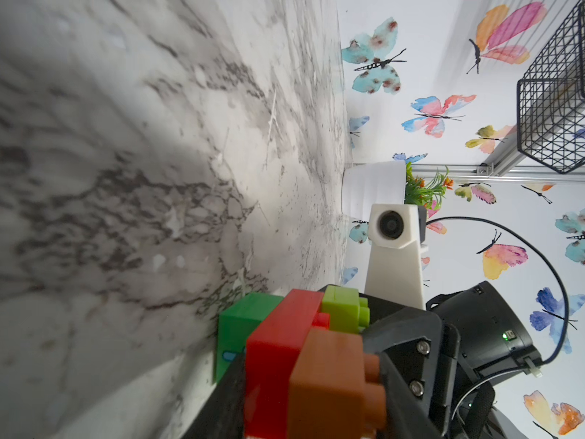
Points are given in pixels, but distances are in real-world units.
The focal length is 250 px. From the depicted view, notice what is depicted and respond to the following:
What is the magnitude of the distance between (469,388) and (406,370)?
0.362ft

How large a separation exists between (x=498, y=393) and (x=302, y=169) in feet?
2.509

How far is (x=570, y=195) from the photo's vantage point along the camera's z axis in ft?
2.072

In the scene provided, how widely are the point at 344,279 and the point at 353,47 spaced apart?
1.833ft

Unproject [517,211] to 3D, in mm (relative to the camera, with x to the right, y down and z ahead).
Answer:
(634, -20, 661)

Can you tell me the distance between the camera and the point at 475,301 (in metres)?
0.205

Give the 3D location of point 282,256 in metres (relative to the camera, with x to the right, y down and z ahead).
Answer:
(-0.007, 0.026, 0.185)

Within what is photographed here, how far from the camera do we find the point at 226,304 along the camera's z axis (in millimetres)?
115

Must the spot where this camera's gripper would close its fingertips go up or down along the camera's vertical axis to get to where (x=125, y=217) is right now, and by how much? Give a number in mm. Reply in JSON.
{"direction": "up", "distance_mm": 53}

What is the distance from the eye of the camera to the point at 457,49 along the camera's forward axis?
37.0 centimetres

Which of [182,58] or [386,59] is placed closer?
[182,58]

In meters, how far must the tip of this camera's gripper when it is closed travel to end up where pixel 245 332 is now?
0.026

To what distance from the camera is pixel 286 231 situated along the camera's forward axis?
0.190 metres

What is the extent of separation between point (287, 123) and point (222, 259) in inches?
4.13

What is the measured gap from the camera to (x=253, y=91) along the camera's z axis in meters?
0.125

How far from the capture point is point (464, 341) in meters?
0.190

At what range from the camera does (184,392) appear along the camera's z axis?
0.092 m

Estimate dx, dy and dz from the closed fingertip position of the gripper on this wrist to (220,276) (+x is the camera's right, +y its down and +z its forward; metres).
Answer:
(-0.036, -0.029, 0.015)

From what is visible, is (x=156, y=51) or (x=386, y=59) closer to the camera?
(x=156, y=51)

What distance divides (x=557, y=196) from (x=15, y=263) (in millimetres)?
980

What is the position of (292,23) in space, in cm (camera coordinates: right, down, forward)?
(0.0, -12.1, 16.5)

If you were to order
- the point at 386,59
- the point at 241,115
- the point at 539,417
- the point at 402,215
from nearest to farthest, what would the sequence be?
the point at 241,115, the point at 402,215, the point at 386,59, the point at 539,417

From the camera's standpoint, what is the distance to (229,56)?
0.103m

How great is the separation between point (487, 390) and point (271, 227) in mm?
206

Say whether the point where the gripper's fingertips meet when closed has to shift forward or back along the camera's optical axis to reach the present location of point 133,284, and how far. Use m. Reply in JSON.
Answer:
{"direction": "back", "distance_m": 0.025}

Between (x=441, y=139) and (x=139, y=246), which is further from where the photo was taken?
(x=441, y=139)

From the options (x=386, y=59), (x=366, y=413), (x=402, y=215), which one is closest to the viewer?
(x=366, y=413)
